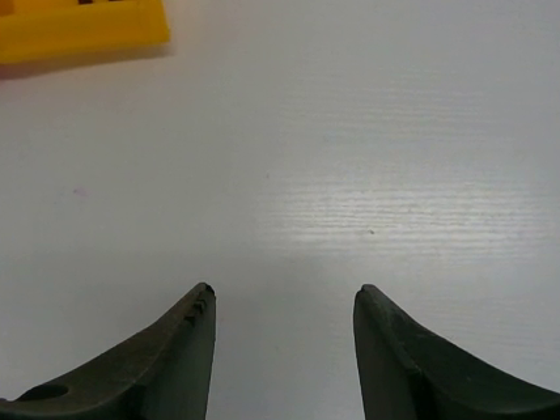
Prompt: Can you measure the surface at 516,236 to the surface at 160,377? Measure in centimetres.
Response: 30.2 cm

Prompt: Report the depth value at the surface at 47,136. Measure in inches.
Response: 13.6 in

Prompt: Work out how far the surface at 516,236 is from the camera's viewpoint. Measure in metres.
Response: 0.331 m

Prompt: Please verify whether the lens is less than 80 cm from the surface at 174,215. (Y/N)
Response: Y

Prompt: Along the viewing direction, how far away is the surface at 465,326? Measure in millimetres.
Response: 326 mm

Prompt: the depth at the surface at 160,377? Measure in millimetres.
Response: 83 mm

